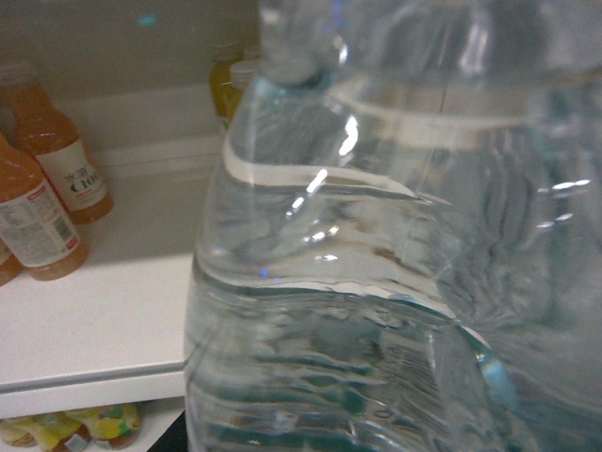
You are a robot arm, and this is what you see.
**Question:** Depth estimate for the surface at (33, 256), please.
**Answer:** Approx. 0.398 meters.

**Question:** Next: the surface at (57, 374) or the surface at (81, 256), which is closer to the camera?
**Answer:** The surface at (57, 374).

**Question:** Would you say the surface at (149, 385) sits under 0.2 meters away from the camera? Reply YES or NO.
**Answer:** NO.

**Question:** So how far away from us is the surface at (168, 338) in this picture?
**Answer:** Approx. 0.346 meters.

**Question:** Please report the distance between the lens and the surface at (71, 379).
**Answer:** Approx. 0.327 meters.

